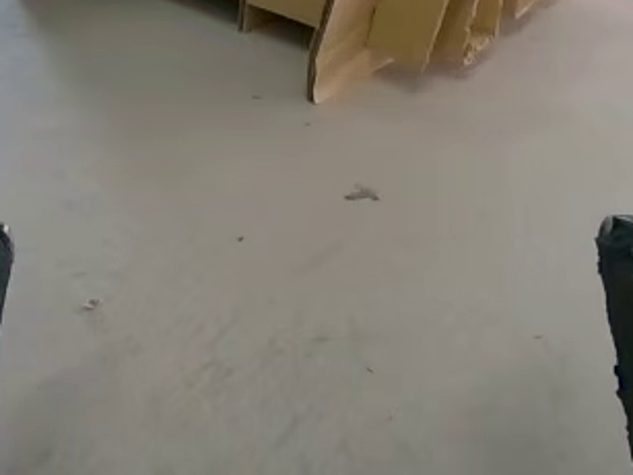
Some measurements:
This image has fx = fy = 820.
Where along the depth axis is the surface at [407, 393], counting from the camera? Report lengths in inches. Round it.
approximately 6 inches
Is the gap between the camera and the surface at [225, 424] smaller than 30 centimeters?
yes
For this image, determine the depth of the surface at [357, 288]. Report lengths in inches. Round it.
approximately 7 inches
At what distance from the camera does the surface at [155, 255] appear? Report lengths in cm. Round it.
approximately 17 centimeters
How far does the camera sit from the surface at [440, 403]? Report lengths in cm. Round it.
approximately 15 centimeters
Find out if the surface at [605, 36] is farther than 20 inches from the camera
no
